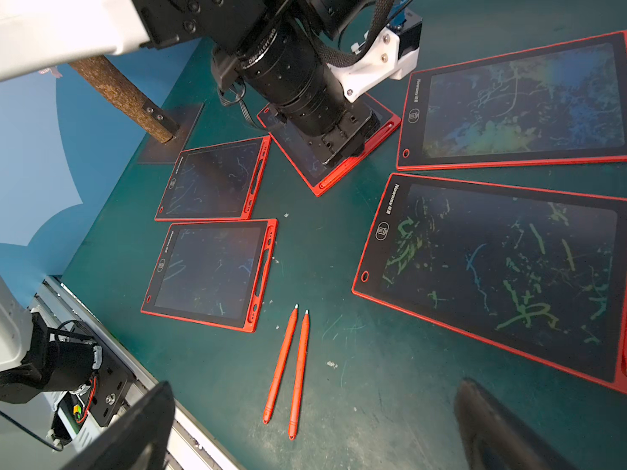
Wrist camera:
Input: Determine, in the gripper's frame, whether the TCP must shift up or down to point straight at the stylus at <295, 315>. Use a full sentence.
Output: To aim directly at the stylus at <295, 315>, the end effector must shift, in its own frame, down.
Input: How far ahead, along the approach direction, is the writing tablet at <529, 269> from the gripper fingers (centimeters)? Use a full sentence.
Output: Depth-wise, along the approach, the writing tablet at <529, 269> lies in front of the fingers by 15.4 cm.
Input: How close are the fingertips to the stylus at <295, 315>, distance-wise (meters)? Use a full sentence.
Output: Measured at the fingertips, my distance to the stylus at <295, 315> is 0.244 m.
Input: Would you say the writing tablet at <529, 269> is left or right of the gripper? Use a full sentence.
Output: The writing tablet at <529, 269> lies to the gripper's right.
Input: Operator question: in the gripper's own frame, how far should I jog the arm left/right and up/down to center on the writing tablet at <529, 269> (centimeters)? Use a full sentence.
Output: To line the gripper up with the writing tablet at <529, 269> in its own frame, it should move 19.5 cm right and 4.9 cm down.
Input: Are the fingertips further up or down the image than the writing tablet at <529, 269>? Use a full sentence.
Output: The fingertips are further down in the image.
